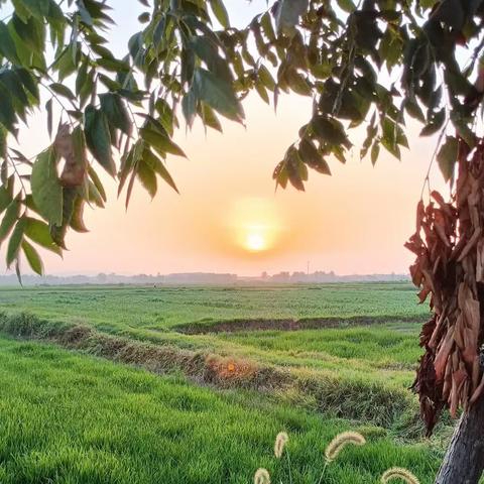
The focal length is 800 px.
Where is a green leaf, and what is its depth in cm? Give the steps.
Position in the image: (47, 187)
Endpoints: (43, 151), (51, 223)
Span in pixels = √((51 - 43)² + (223 - 151)²) = 72 px
Physical span ≈ 10.0 cm
Distance = focal length · physical span / span in pixels = 800 · 10.0 / 72 = 111.1 cm
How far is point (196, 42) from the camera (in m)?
1.135
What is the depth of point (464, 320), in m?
1.303
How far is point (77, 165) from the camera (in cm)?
111.2
